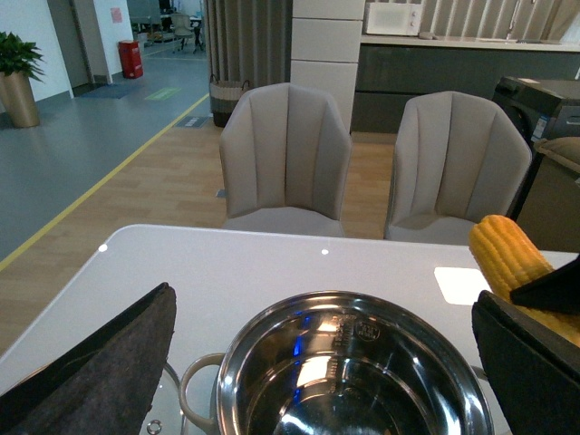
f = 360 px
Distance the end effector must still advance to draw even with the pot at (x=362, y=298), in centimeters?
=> Looks like 24.1 centimeters.
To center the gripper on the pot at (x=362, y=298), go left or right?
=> The pot at (x=362, y=298)? right.
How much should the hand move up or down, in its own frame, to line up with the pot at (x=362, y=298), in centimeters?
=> It's 21.7 centimeters down.
